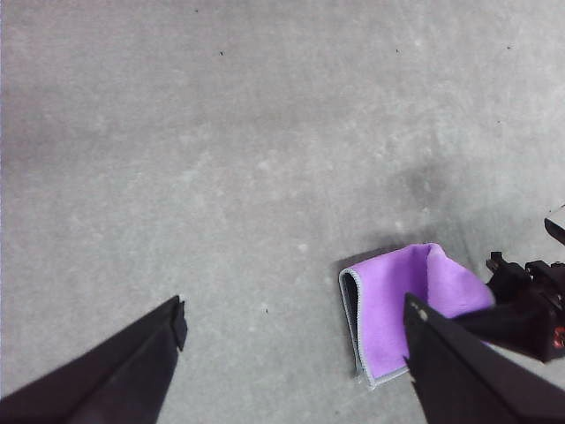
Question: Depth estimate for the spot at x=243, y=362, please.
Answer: 35.4 cm.

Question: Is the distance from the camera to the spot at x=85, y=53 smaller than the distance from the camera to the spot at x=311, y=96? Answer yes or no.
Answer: Yes.

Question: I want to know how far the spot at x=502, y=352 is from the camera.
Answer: 49.1 cm.

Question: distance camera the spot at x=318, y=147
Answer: 42.1 cm.

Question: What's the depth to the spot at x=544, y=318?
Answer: 31.1 cm.

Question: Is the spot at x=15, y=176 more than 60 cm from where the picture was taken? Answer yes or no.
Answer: No.

